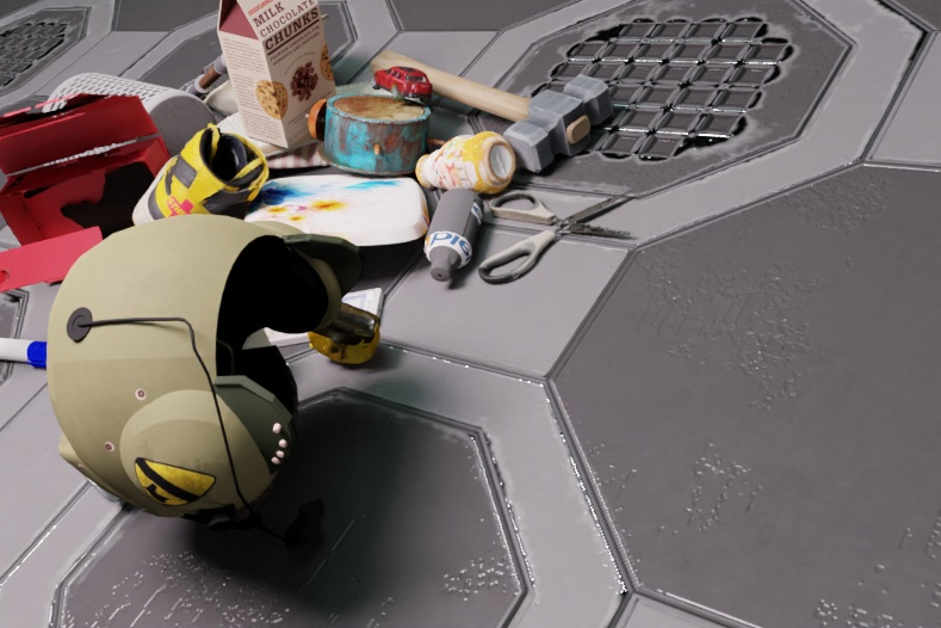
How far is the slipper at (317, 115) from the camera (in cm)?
131.9
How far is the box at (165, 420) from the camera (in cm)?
98.7
